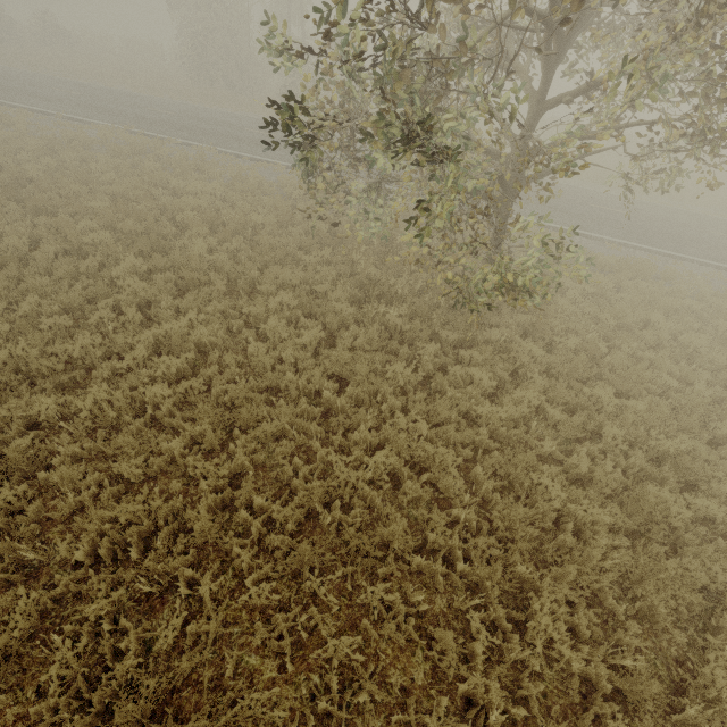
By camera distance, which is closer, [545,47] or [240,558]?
[240,558]

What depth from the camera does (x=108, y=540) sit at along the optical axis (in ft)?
14.8

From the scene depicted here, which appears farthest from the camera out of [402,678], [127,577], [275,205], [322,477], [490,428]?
[275,205]

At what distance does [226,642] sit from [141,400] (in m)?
3.86

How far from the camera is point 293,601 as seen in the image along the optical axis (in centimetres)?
448

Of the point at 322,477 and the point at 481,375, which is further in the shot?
the point at 481,375

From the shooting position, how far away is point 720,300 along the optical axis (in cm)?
1067

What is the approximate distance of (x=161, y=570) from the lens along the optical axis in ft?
13.4

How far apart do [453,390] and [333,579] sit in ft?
12.9

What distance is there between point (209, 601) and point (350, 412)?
10.6ft

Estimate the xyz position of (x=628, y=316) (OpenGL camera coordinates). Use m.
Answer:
(7.46, 1.33, -10.22)

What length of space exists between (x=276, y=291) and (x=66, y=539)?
6.09 m

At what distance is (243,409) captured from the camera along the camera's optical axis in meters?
5.79

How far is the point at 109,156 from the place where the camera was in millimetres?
13664

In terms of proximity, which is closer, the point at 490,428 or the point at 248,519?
the point at 248,519

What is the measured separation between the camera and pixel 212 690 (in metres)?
3.82

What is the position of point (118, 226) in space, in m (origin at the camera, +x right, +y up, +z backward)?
(-6.48, 3.62, -9.62)

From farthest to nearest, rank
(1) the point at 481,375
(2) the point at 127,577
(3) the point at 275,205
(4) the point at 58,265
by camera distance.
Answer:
(3) the point at 275,205 → (4) the point at 58,265 → (1) the point at 481,375 → (2) the point at 127,577

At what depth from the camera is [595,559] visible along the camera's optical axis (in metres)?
4.74

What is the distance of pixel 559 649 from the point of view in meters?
4.13

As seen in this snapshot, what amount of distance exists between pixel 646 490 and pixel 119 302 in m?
10.4

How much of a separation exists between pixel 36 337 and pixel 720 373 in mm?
14219

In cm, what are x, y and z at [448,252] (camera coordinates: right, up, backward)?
(160, 209, -686)
